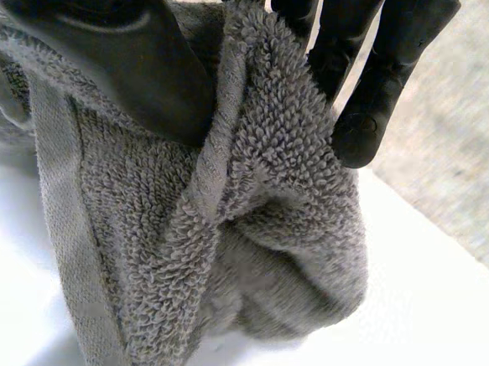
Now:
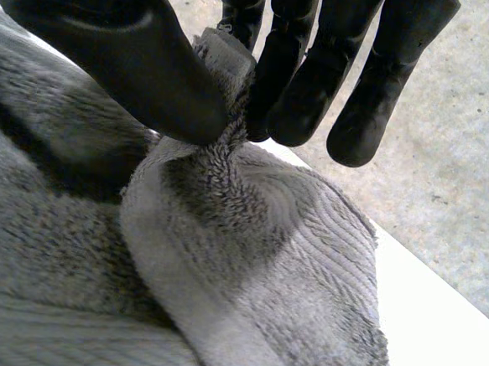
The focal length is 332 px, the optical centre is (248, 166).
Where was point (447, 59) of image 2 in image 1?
[472, 32]
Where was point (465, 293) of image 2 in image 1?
[488, 268]
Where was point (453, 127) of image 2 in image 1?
[477, 102]
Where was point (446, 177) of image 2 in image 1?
[470, 151]
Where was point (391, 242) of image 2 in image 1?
[412, 213]
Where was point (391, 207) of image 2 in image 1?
[412, 182]
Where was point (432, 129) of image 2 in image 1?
[454, 104]
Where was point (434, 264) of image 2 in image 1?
[457, 236]
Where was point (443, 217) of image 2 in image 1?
[466, 192]
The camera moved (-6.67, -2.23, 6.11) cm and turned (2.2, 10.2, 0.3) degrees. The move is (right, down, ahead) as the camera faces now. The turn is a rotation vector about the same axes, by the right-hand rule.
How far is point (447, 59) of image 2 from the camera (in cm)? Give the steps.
Match in image 1: (472, 32)
Lens distortion: small
Corrected for the turn = (472, 32) rotated by (-2.2, -10.2, -0.3) degrees = (392, 57)
Shift in x = 392 - 447 = -55 px
Pixels from centre = 392 - 248 = 144 px
Depth = (focal length × move right - pixels from centre × move ahead) / shift = (332 × (-6.67) - 144 × 6.11) / (-55) = (-2214.44 - 879.84) / (-55) = -3094.28 / (-55) = 56.3 cm
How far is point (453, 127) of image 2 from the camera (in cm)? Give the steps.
Match in image 1: (477, 102)
Lens distortion: small
Corrected for the turn = (477, 102) rotated by (-2.2, -10.2, -0.3) degrees = (397, 120)
Shift in x = 397 - 453 = -56 px
Pixels from centre = 397 - 248 = 149 px
Depth = (focal length × move right - pixels from centre × move ahead) / shift = (332 × (-6.67) - 149 × 6.11) / (-56) = (-2214.44 - 910.39) / (-56) = -3124.83 / (-56) = 55.8 cm
